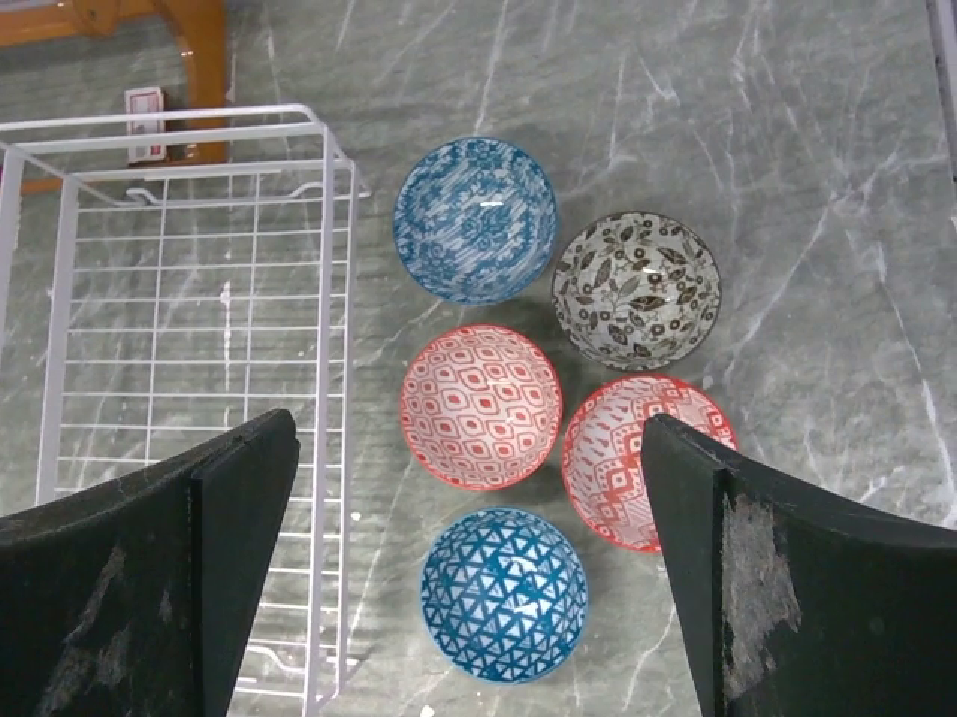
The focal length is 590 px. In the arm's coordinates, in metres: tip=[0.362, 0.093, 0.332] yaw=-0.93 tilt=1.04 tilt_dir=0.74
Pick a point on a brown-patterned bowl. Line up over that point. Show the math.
Brown-patterned bowl: pixel (636, 284)
Going straight down, the gripper lands at: (547, 434)
Offset right in the picture ≈ 0.068 m
Offset up in the picture ≈ 0.118 m
Picture right, in the arm's axes = (cos(yaw), sin(yaw)) = (cos(-0.93), sin(-0.93)) = (0.598, -0.802)
Picture up, in the arm's axes = (-sin(yaw), cos(yaw)) = (0.802, 0.598)
Move = offset right × picture right + offset up × picture up = 0.068 × (0.598, -0.802) + 0.118 × (0.802, 0.598) = (0.135, 0.016) m
Target = tip + move = (0.362, 0.093) + (0.135, 0.016) = (0.497, 0.109) m
Distance to move = √(0.135² + 0.016²) = 0.136 m
Lined up before moving (within 0.02 m)? 0.136 ≥ 0.02, so no
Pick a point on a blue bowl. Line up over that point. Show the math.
Blue bowl: pixel (476, 208)
Going straight down, the gripper lands at: (547, 434)
Offset right in the picture ≈ -0.054 m
Offset up in the picture ≈ 0.176 m
Picture right, in the arm's axes = (cos(yaw), sin(yaw)) = (cos(-0.93), sin(-0.93)) = (0.598, -0.802)
Picture up, in the arm's axes = (-sin(yaw), cos(yaw)) = (0.802, 0.598)
Move = offset right × picture right + offset up × picture up = -0.054 × (0.598, -0.802) + 0.176 × (0.802, 0.598) = (0.109, 0.149) m
Target = tip + move = (0.362, 0.093) + (0.109, 0.149) = (0.471, 0.242) m
Distance to move = √(0.109² + 0.149²) = 0.185 m
Lined up before moving (within 0.02 m)? 0.185 ≥ 0.02, so no
